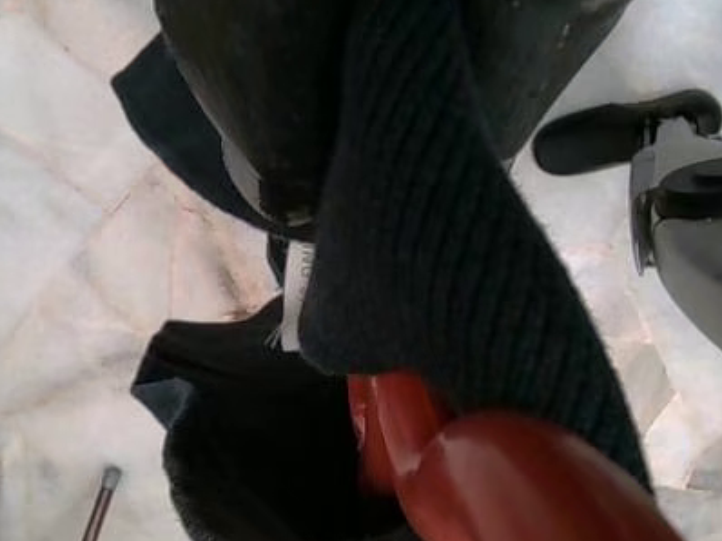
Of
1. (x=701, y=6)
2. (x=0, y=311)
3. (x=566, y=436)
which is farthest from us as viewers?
(x=0, y=311)

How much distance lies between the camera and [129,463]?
1.051 metres

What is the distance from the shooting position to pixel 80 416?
3.359 ft

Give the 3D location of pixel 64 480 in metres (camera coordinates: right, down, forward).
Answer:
(-0.458, 0.324, 1.071)

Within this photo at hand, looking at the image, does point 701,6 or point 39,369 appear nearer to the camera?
point 701,6

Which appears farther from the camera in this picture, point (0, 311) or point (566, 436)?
point (0, 311)

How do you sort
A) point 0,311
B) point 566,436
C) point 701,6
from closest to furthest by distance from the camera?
point 566,436 → point 701,6 → point 0,311

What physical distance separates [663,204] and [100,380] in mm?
809

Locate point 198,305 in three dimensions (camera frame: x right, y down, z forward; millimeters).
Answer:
(-215, 47, 939)

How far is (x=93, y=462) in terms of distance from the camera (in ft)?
3.460

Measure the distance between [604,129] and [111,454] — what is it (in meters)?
0.801

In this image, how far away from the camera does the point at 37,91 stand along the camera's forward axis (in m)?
0.849

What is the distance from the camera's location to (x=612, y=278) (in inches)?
33.98

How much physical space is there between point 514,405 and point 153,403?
10.7 cm

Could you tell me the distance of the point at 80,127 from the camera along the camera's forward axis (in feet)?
2.827

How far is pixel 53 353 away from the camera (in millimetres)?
986

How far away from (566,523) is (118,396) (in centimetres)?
104.2

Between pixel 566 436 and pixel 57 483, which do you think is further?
pixel 57 483

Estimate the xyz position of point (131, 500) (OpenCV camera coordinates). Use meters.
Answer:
(-0.354, 0.354, 1.077)

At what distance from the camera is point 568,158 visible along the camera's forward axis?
78.9 centimetres

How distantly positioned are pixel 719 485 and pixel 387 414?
1.050 metres

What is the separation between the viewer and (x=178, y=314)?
947 mm
